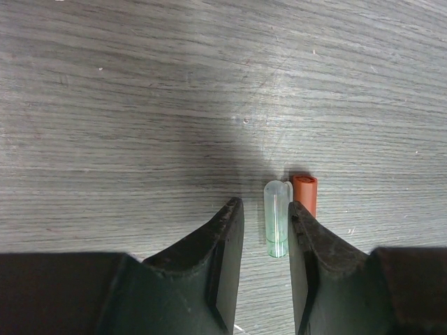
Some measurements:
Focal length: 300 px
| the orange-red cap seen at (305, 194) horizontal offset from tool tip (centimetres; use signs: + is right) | 2.1 |
